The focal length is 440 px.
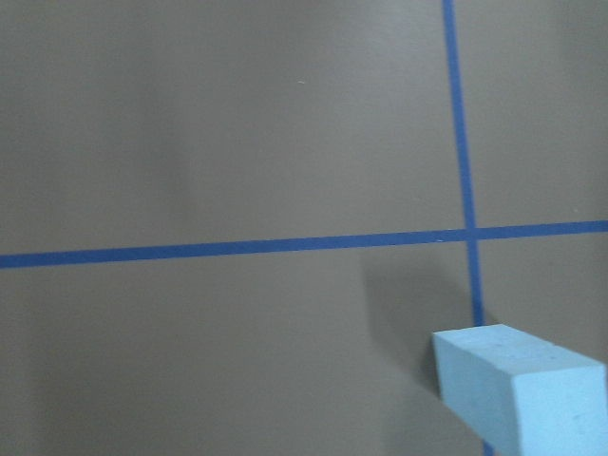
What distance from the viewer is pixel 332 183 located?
35.9 centimetres

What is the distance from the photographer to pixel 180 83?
34.5 centimetres

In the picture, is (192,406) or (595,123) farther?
(595,123)

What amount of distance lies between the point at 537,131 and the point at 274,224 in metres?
0.24

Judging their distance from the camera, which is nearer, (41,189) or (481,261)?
(41,189)

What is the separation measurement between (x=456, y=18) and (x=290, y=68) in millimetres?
149

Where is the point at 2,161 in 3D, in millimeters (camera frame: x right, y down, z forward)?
(-227, -51, 330)

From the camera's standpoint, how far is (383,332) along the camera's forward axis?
0.36 m

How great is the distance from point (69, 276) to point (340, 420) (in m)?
0.24

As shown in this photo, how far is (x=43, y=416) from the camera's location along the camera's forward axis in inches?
13.09

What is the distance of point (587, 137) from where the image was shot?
1.266 ft

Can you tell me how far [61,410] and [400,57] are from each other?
1.270 ft

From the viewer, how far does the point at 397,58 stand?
0.37 metres

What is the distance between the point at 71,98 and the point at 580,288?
449mm

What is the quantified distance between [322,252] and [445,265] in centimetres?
10.5

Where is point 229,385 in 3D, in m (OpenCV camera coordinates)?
(-0.059, 0.123, 0.349)

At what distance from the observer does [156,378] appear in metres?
0.34

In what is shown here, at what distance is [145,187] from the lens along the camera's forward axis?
13.46 inches

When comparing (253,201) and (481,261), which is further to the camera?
(481,261)

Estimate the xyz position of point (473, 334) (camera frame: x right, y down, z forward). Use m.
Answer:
(0.133, 0.082, 0.345)

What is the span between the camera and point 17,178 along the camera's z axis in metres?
0.33
